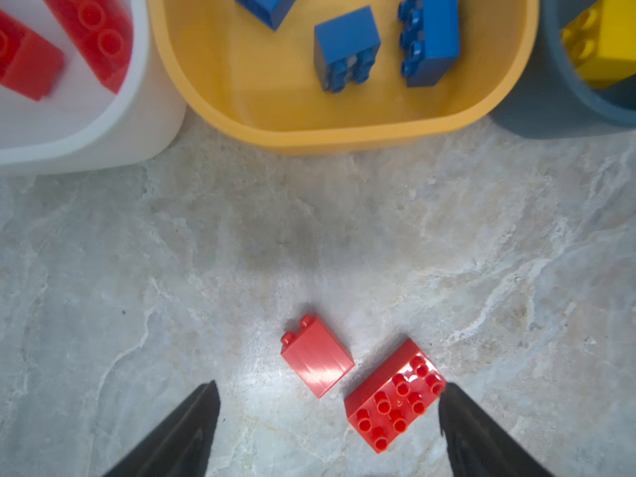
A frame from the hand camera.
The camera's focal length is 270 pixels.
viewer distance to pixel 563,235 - 18.7 centimeters
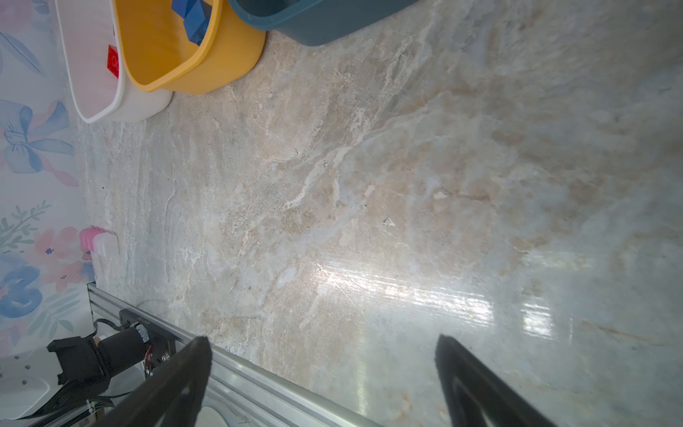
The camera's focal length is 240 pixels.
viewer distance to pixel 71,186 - 58.2 centimeters
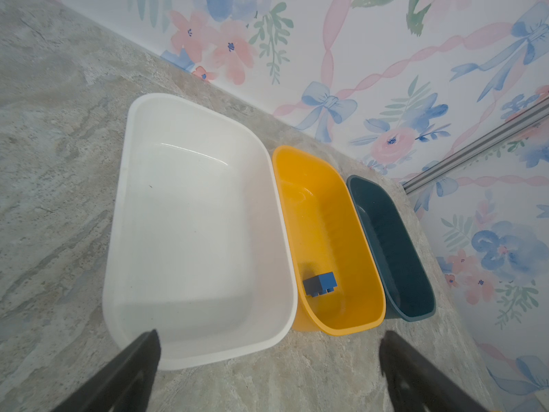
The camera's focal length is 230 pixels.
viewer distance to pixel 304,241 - 37.0 centimeters
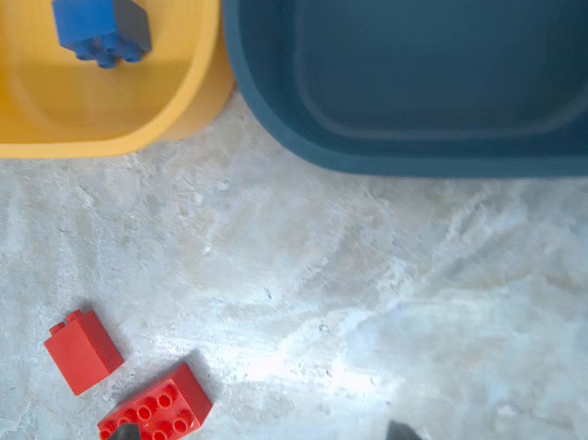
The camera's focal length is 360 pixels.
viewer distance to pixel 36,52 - 20.1 centimeters
